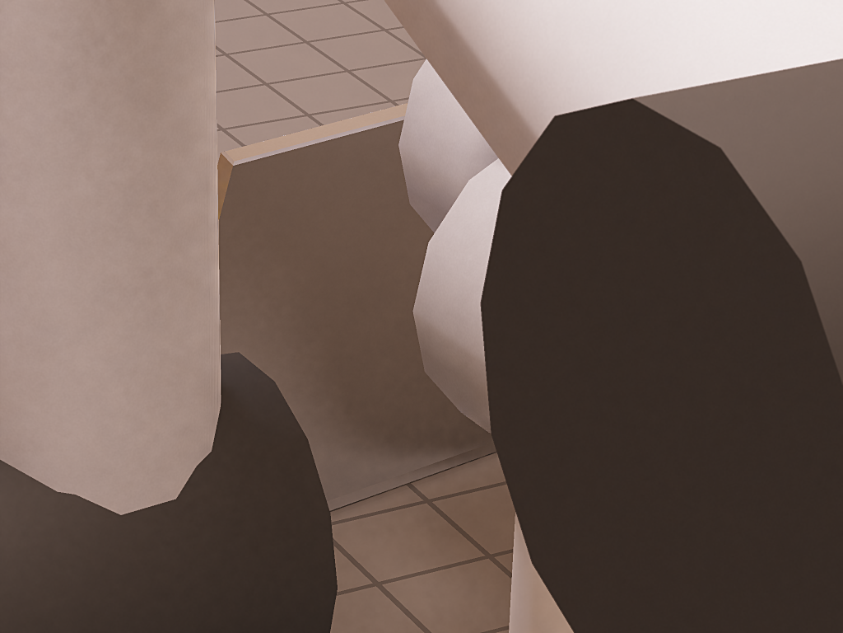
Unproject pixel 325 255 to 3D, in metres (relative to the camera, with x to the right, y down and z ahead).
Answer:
(-0.037, -0.023, 1.187)

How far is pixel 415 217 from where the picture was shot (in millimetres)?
1208

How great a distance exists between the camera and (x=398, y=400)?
1.29 metres

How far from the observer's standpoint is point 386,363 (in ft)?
4.15

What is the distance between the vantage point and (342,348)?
1237 mm

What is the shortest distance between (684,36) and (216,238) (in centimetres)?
41.6

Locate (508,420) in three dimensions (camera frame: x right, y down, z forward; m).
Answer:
(0.016, 0.019, 0.555)

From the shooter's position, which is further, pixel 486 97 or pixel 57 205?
pixel 57 205

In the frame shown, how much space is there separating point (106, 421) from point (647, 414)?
0.43 metres

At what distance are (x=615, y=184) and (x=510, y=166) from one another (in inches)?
3.22

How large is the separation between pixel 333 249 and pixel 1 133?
308 millimetres

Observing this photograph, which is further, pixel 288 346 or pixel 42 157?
pixel 288 346

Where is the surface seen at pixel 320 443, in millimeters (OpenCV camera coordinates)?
(-41, 52, 1273)

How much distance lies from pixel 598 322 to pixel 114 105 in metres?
0.39

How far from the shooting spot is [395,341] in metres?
1.26

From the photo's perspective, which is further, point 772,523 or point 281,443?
point 281,443

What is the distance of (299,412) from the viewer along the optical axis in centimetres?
124.8

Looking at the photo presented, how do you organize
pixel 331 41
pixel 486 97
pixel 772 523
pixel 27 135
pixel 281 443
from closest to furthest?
pixel 772 523
pixel 486 97
pixel 27 135
pixel 281 443
pixel 331 41

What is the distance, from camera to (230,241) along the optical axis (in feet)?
3.75

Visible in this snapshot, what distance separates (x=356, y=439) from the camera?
1.29 metres

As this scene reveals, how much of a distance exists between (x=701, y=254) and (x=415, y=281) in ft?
2.45

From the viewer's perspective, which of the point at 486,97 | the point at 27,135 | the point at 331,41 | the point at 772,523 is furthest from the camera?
the point at 331,41

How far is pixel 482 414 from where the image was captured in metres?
1.02
